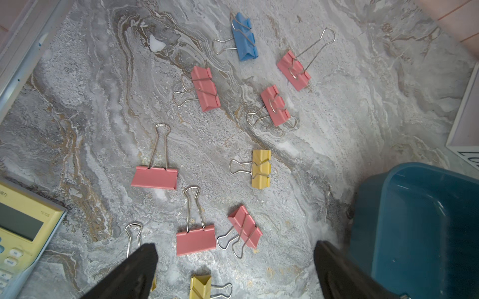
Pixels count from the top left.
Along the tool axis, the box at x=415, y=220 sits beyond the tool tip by 14 cm.
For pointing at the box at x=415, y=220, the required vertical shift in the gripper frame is down.
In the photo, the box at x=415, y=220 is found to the right of the gripper.
